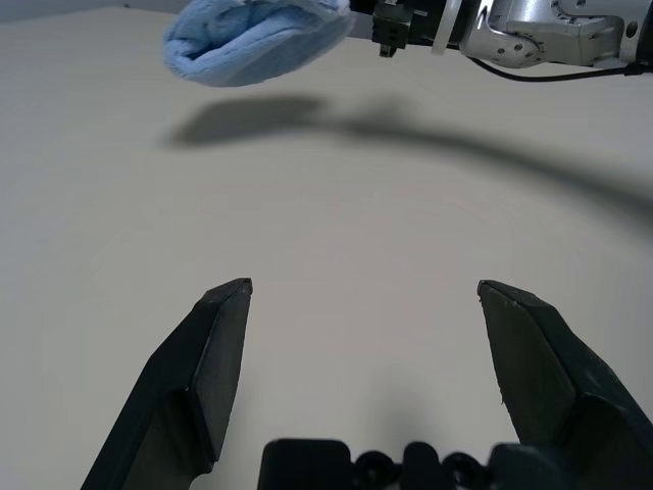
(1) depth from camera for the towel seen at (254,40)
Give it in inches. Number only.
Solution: 11.8
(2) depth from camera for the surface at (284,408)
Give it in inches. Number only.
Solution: 6.8
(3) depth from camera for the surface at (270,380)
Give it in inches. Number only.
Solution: 7.2
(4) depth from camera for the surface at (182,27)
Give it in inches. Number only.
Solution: 11.9
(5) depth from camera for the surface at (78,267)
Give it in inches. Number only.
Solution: 9.4
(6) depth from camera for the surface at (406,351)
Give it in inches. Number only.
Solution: 7.7
